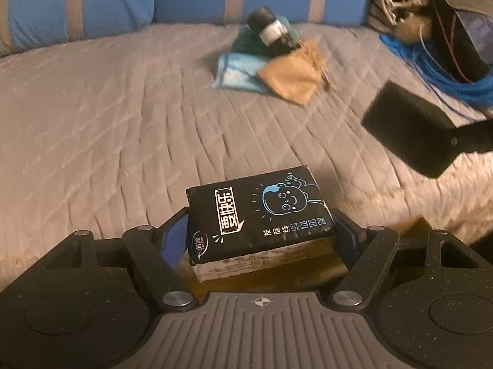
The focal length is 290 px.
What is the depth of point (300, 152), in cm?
35.0
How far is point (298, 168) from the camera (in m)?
0.139
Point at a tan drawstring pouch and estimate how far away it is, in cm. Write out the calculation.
Location: (293, 75)
Opposite edges: (284, 55), (309, 100)
Size in pixels = sqrt((309 - 284)**2 + (100 - 55)**2) = 51 px
Physical size ~ 8.2 cm
Distance = focal length * physical size / size in pixels = 290 * 8.2 / 51 = 46.6 cm
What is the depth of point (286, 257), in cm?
11.5
